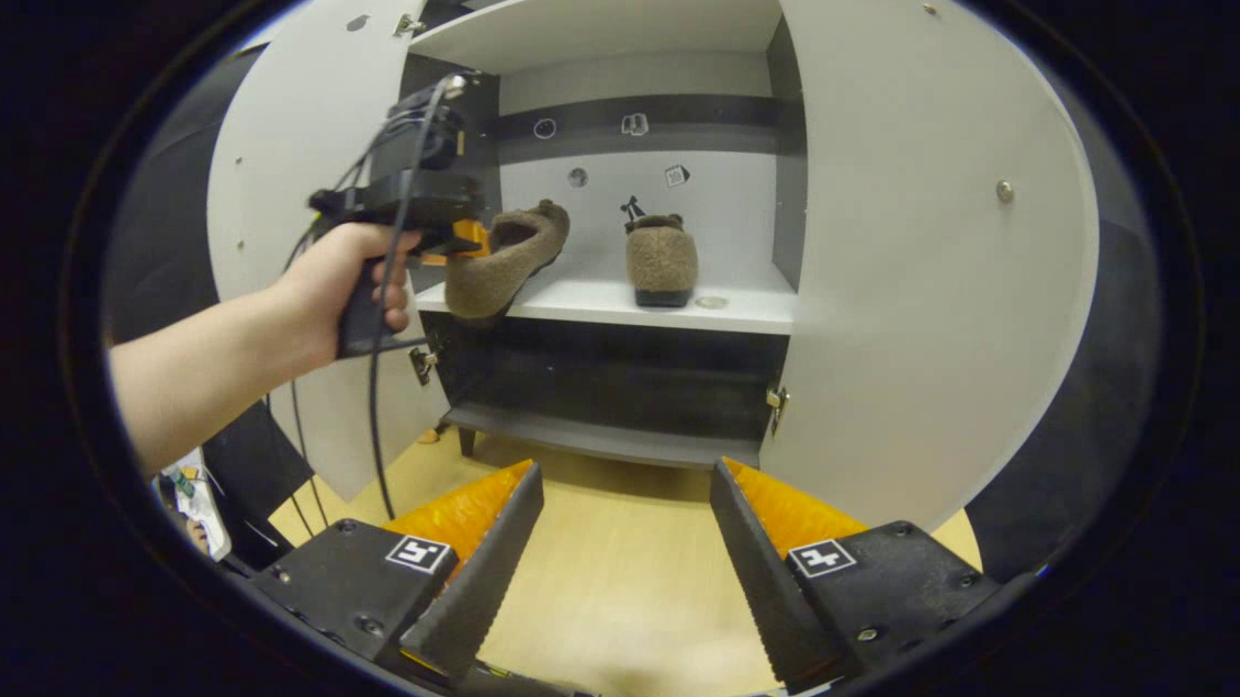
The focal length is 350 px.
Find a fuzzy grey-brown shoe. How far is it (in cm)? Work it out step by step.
Location: (662, 254)
Edge pixels: (627, 263), (697, 259)
Size in the image = sqrt((697 - 627)^2 + (263 - 259)^2) = 70 px
Physical size ≈ 6.9 cm
Distance = focal length * physical size / size in the image = 350 * 6.9 / 70 = 34.5 cm
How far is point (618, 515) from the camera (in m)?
0.41
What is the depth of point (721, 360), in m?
0.57
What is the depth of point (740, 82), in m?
0.41
